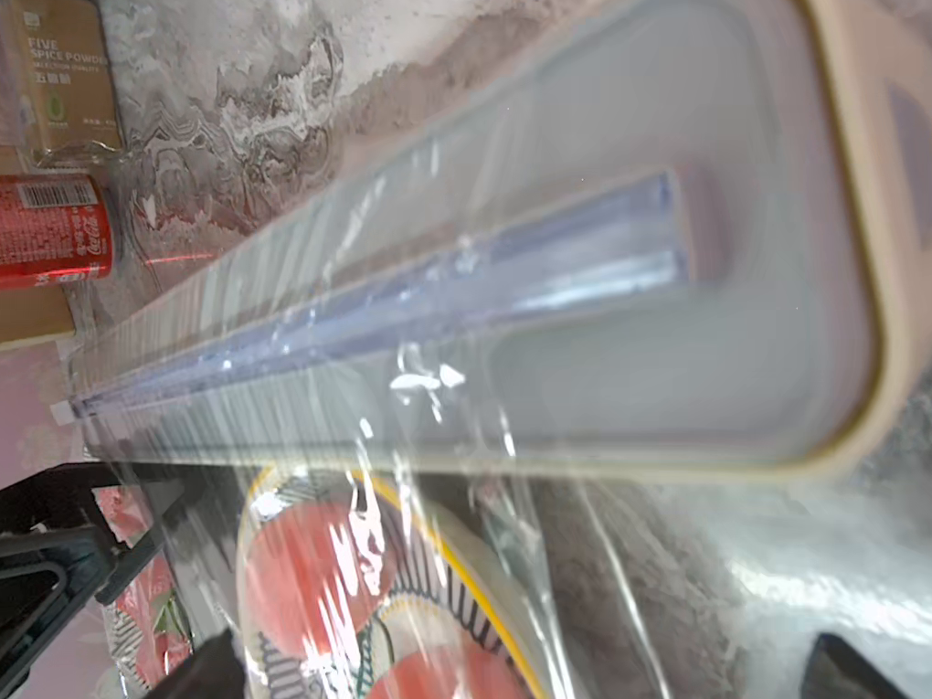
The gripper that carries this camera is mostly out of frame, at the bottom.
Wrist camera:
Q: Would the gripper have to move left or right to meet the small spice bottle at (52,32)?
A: Left.
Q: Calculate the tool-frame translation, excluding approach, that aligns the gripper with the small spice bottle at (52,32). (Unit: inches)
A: 10.3in left, then 2.7in up.
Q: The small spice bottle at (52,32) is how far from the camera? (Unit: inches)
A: 13.5in.
